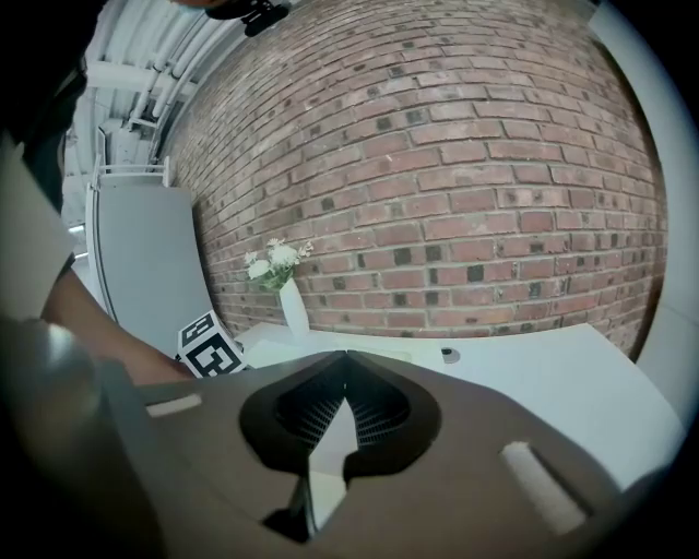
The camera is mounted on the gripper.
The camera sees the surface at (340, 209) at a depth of 17.1 in.
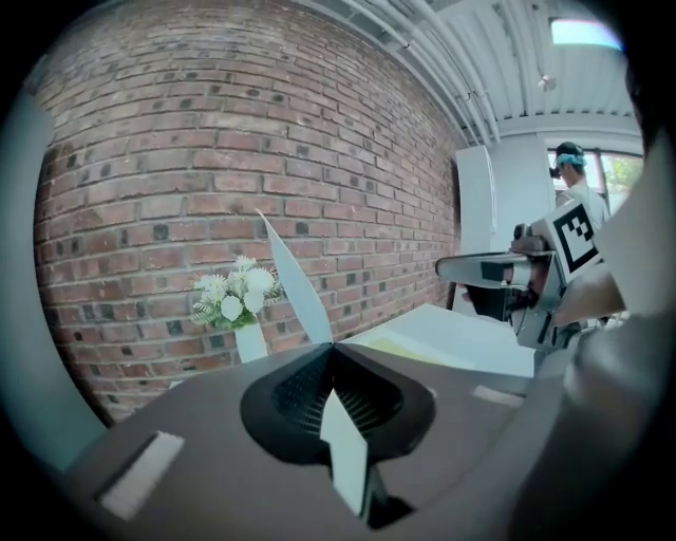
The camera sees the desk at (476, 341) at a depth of 18.9 in.
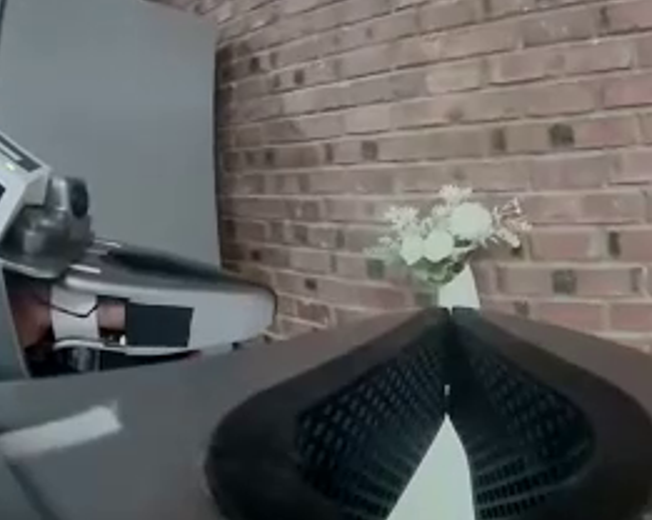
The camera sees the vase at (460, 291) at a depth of 23.2 in.
